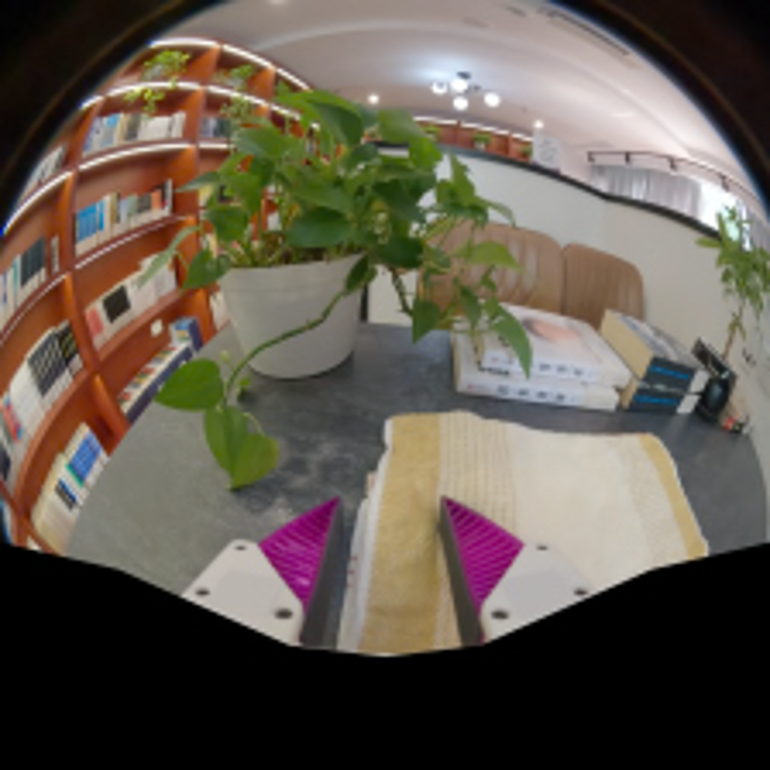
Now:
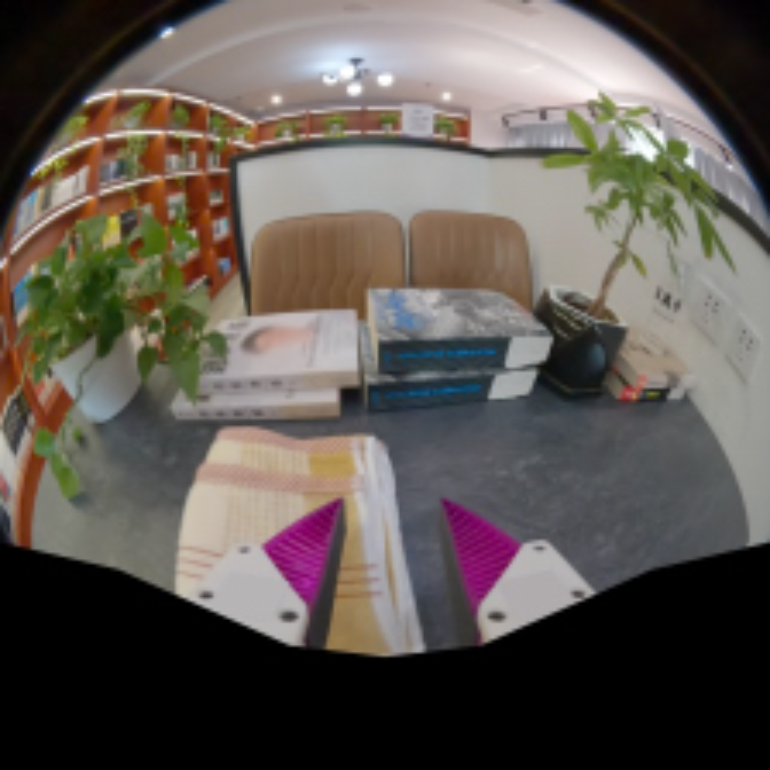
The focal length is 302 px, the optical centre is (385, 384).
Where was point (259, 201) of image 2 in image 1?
hidden
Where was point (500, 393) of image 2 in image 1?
[680, 409]
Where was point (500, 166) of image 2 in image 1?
[615, 211]
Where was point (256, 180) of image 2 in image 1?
hidden
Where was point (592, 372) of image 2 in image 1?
[719, 403]
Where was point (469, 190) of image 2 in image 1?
[586, 227]
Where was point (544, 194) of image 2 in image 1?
[656, 247]
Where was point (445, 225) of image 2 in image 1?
[588, 259]
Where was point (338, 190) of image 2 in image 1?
hidden
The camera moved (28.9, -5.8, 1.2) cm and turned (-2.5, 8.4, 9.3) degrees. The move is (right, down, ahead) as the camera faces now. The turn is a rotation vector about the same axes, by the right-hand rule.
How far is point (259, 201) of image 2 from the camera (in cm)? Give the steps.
In image 1: hidden, so can't triangulate
Estimated depth ≈ 104.1 cm
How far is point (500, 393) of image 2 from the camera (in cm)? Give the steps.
In image 1: (680, 409)
Lens distortion: too large to triangulate
Estimated depth ≈ 34.5 cm
